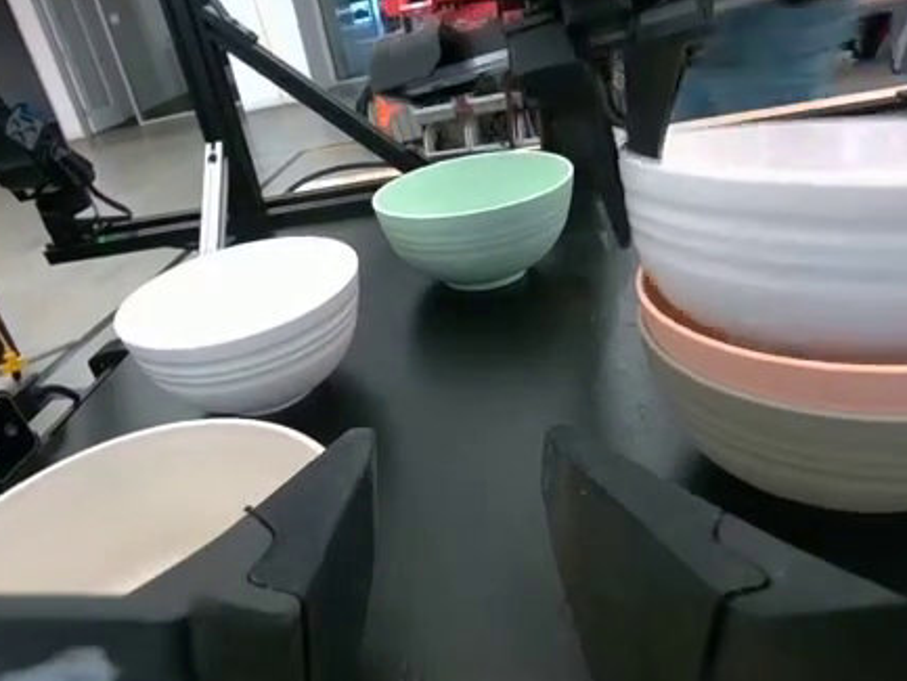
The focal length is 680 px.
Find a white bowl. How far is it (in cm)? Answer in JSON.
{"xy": [237, 294], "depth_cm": 47.3}
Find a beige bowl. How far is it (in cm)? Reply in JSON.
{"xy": [866, 464], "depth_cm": 20.6}
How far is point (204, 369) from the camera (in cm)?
36.1
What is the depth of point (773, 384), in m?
0.205
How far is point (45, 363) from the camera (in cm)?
271.2
